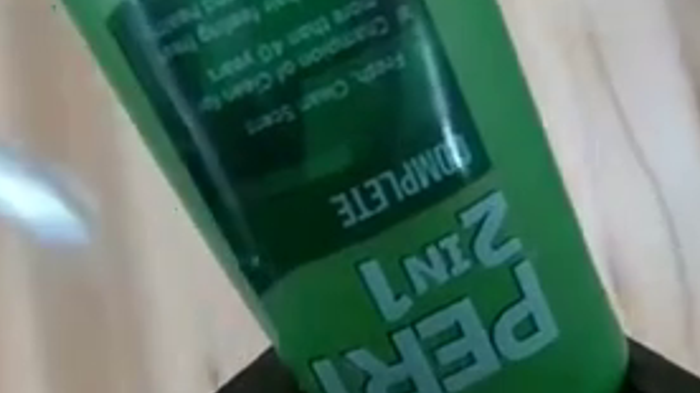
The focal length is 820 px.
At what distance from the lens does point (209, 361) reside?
9.71 inches

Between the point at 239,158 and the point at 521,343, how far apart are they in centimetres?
3.3

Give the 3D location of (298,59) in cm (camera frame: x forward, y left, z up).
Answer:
(7.2, 0.4, 1.2)

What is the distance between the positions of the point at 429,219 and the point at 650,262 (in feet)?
0.554

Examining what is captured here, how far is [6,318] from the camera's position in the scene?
0.857ft

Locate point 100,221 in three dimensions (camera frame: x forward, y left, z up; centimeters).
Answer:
(26.0, 7.8, -0.8)

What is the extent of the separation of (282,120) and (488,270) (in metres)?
0.024

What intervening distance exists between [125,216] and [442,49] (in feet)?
0.661

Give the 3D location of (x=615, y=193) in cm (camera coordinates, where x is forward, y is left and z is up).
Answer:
(23.1, -7.6, 0.1)

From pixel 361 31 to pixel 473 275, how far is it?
25 millimetres

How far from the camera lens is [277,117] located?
0.242 ft

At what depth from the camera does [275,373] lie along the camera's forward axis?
0.087m

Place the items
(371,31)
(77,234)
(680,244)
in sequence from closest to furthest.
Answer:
(371,31)
(680,244)
(77,234)

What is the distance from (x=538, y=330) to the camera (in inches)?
3.19

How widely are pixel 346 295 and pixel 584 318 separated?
2.5 cm

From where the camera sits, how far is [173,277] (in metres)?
0.253

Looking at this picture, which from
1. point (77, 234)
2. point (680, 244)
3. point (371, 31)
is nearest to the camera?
point (371, 31)

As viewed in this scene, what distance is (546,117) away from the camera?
0.237m

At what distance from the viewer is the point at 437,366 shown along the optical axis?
0.081 metres

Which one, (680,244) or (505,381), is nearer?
(505,381)

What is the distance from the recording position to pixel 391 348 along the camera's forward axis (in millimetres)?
80

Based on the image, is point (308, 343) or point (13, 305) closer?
point (308, 343)
